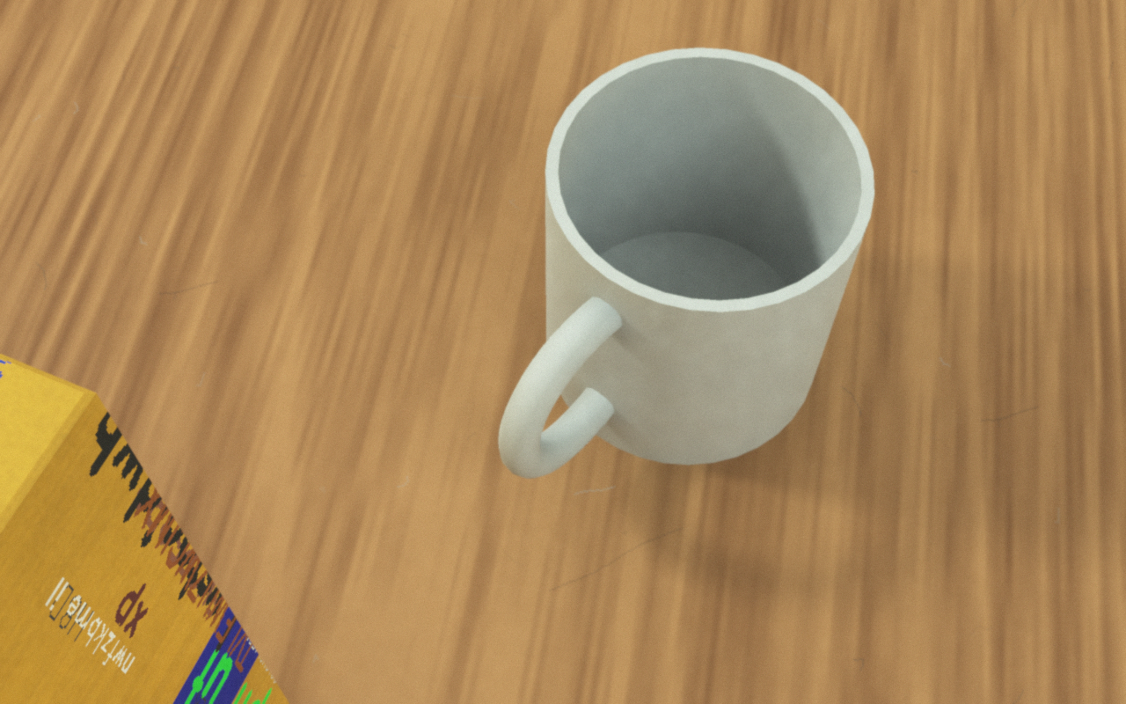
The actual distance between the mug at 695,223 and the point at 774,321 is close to 9.6 cm.
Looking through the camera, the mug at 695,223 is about 39.8 cm away.
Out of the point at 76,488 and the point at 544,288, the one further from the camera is the point at 544,288.
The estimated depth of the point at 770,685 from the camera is 33.9 cm.
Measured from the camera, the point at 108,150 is 42.1 cm away.
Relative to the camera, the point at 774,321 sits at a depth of 30.8 cm.
